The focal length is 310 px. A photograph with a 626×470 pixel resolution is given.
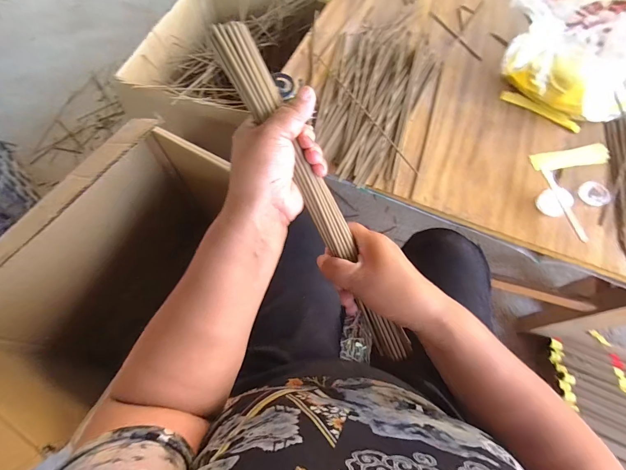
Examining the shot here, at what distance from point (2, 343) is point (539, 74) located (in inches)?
40.97

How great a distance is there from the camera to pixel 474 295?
42.1cm

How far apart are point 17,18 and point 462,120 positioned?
1803mm

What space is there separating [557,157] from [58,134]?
1373 millimetres

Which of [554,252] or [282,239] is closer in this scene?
[282,239]

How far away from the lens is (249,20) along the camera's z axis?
0.73 m

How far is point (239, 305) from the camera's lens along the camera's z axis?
248mm

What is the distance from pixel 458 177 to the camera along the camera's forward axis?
1.589 ft

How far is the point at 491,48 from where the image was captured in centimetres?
60.5

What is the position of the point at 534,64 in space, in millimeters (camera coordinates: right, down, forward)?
(378, -289, 524)

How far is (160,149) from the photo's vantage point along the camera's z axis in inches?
23.42

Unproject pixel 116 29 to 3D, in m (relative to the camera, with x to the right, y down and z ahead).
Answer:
(-0.783, -0.820, 1.228)

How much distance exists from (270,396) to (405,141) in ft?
1.41

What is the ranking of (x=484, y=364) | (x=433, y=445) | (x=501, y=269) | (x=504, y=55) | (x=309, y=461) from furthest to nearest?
(x=501, y=269) > (x=504, y=55) > (x=484, y=364) > (x=433, y=445) > (x=309, y=461)

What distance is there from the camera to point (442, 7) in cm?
65.7

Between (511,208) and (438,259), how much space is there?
0.15 m

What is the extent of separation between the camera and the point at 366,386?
33.6cm

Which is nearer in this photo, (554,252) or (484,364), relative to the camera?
(484,364)

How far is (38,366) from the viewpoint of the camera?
0.63 metres

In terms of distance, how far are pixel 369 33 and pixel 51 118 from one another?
1.10 meters

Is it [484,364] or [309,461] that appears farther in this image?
[484,364]

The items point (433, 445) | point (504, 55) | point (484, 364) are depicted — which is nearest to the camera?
point (433, 445)

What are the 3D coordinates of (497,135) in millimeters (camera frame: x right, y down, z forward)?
(309, -166, 516)
